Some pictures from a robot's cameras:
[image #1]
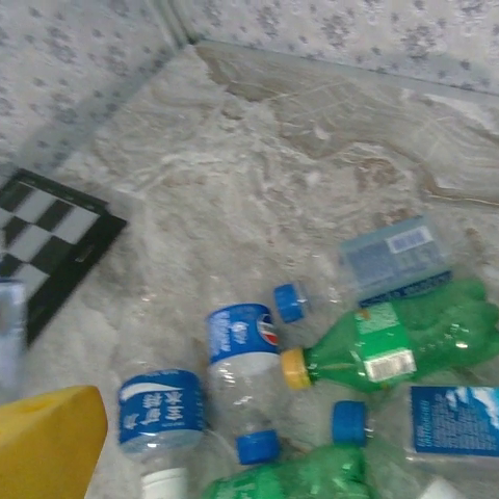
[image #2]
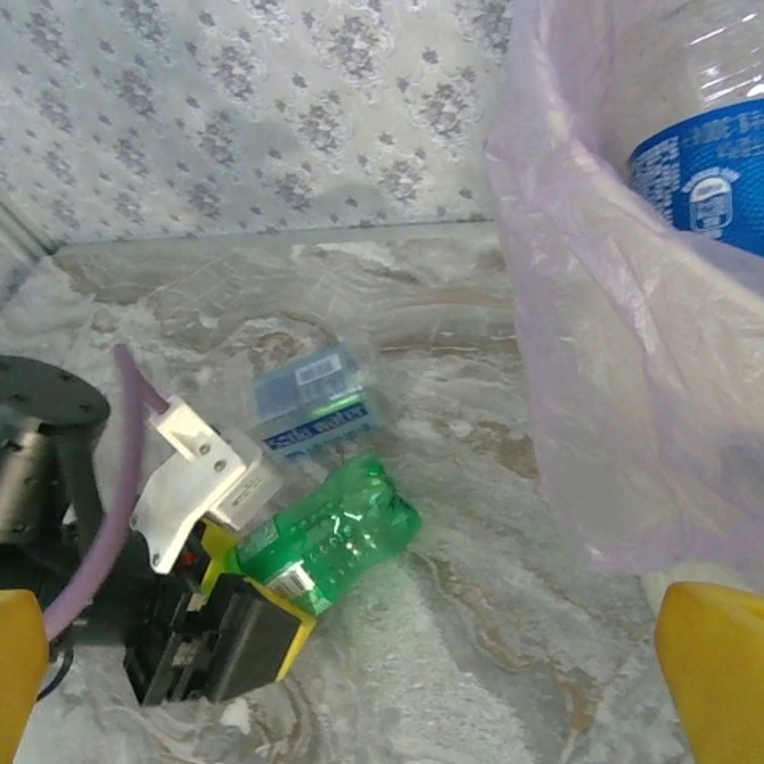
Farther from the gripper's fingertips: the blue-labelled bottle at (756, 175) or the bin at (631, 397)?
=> blue-labelled bottle
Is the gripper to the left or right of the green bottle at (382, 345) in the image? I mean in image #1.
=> left
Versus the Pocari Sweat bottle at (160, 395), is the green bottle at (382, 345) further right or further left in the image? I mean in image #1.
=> right
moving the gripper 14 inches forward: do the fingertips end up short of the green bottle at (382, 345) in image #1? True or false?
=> False.
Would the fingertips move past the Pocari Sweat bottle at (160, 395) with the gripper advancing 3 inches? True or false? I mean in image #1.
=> False.
